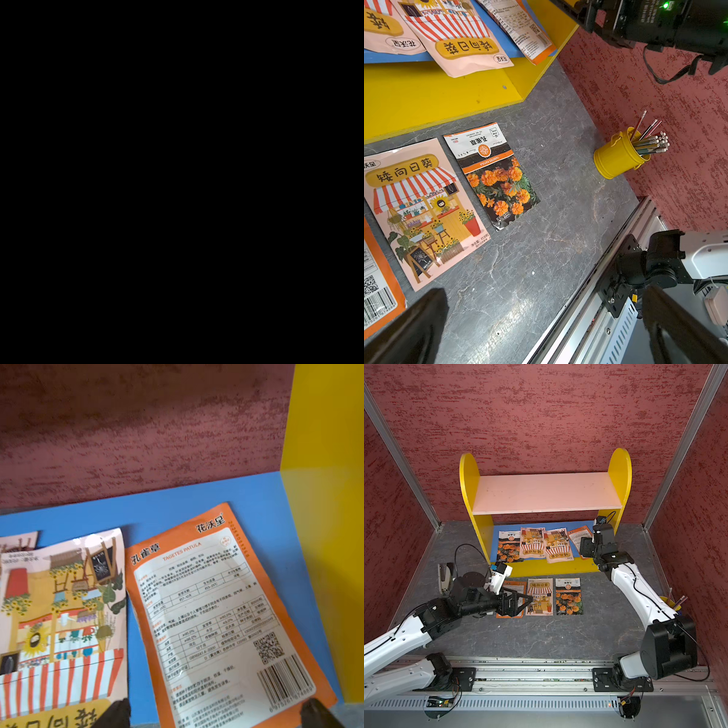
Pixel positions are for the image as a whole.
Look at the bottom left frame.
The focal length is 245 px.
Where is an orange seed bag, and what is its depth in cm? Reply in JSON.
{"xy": [218, 617], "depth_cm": 18.7}
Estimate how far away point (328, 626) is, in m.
0.17
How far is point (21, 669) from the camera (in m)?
0.19
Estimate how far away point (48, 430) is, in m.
0.37
